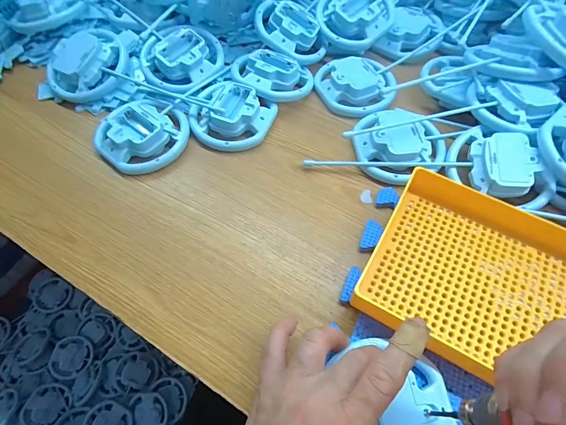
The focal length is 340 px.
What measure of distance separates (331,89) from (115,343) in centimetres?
90.2

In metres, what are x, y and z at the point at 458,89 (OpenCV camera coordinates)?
(0.214, -0.150, 0.408)

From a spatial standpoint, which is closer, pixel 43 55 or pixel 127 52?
pixel 127 52

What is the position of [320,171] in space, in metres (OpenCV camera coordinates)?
(0.042, -0.046, 0.379)

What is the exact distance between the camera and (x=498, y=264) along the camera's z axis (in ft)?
0.99

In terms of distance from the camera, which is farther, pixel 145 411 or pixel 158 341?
pixel 145 411

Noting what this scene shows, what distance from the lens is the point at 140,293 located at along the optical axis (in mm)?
303

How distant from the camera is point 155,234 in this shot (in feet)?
1.09

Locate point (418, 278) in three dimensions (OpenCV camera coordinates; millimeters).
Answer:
(119, 58, 293)

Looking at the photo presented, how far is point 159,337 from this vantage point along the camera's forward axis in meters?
0.28

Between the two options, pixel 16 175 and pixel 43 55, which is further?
pixel 43 55

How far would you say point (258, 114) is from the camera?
1.308 feet

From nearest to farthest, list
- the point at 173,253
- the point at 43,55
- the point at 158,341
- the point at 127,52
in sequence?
the point at 158,341 < the point at 173,253 < the point at 127,52 < the point at 43,55

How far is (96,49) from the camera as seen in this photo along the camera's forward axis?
431 millimetres

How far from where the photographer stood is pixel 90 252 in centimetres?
32.6

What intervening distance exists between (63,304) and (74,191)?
0.86 m

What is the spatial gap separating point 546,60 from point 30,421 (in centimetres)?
120.9

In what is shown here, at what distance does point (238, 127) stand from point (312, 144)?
90mm

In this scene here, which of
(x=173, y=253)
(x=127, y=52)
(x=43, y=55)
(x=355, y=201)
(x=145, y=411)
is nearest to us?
(x=173, y=253)

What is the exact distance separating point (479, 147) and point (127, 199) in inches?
14.91

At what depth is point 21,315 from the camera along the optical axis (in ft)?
3.38

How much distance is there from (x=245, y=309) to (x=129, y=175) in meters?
0.21

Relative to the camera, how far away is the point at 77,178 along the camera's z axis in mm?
374
